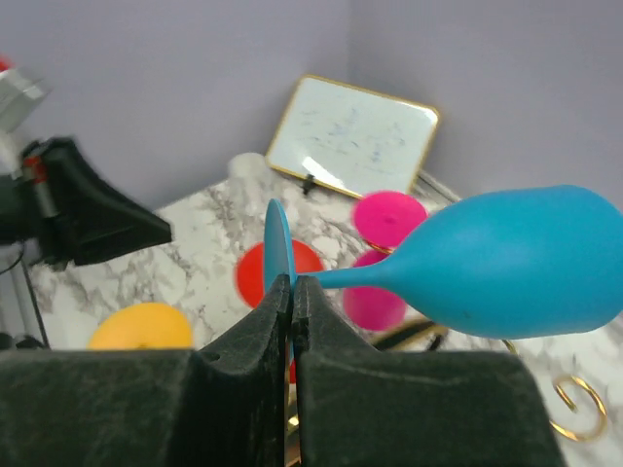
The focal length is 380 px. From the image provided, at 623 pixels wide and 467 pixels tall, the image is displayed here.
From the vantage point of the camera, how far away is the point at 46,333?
1.911 ft

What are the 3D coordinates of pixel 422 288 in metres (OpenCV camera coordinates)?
(0.051, 0.025, 0.177)

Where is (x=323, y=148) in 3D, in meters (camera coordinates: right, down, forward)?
(0.020, -0.173, 0.765)

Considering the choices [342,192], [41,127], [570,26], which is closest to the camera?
[570,26]

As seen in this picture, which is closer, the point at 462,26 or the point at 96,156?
the point at 462,26

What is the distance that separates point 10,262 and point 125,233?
488mm

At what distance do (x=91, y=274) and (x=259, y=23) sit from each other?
20.75 inches

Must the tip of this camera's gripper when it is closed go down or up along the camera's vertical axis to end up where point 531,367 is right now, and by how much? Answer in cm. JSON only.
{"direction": "down", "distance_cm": 17.2}

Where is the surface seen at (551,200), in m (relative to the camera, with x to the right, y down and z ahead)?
(0.117, -0.017, 0.186)

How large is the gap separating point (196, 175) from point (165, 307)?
0.548 metres

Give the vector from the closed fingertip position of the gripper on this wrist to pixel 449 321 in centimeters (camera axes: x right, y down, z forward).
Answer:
(7.1, 2.3, 3.1)

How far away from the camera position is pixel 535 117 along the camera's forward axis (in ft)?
1.876

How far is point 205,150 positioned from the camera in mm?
773

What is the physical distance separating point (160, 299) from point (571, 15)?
2.306 feet

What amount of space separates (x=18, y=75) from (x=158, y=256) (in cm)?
45.2

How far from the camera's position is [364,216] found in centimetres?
38.1

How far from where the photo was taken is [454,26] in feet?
2.009

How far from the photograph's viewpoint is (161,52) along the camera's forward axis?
0.607 metres

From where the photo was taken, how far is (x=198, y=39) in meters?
0.630

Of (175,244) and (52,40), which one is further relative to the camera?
(175,244)

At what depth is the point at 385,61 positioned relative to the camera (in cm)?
76.9

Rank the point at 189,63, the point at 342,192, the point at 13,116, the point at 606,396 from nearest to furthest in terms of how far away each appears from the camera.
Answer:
the point at 13,116 → the point at 606,396 → the point at 189,63 → the point at 342,192

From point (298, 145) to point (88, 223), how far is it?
51.6 centimetres

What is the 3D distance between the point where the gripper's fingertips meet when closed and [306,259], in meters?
0.181

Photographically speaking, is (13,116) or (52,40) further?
(52,40)

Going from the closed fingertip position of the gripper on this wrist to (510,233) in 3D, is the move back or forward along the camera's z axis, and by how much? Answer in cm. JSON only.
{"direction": "forward", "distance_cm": 2.3}

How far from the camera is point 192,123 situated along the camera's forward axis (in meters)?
0.718
